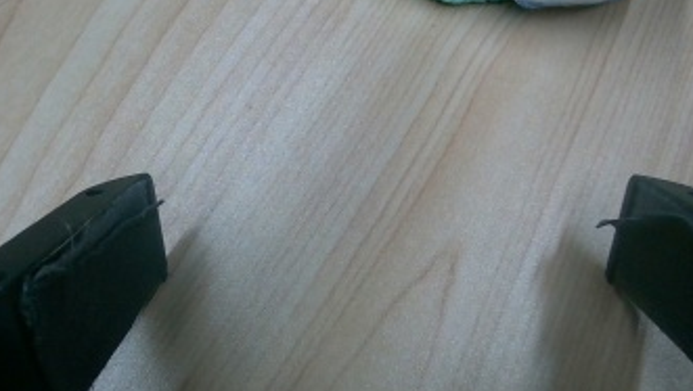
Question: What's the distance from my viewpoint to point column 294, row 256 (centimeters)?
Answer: approx. 9.7 centimeters

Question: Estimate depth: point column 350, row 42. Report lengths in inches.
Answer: approx. 4.7 inches

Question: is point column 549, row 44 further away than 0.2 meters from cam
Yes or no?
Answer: no

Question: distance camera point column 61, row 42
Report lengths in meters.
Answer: approx. 0.121 meters

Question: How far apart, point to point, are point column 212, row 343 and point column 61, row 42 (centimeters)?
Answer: approx. 9.0 centimeters

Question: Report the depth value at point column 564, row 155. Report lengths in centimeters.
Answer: approx. 10.7 centimeters

